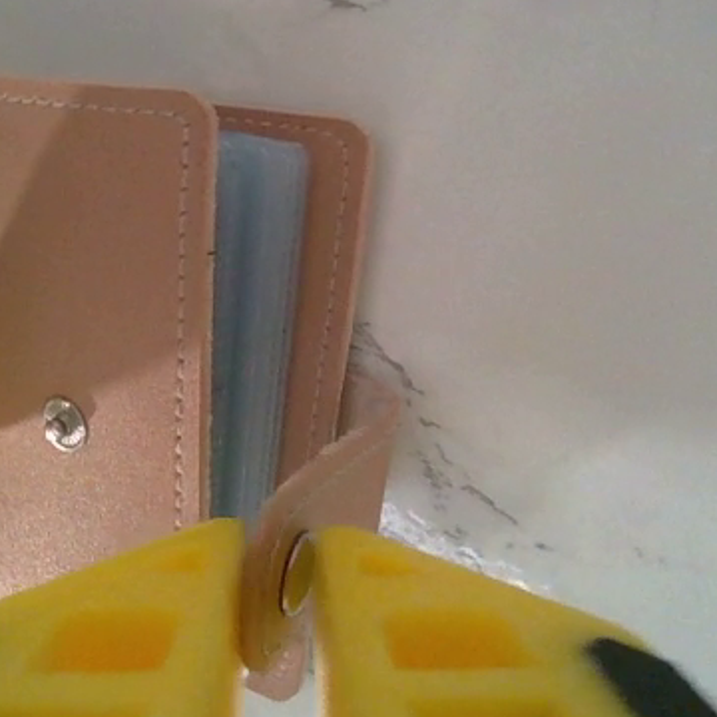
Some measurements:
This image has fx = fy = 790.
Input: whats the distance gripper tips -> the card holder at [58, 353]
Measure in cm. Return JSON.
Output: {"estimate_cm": 5}
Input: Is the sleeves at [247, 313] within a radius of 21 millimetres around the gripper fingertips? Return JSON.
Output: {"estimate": false}
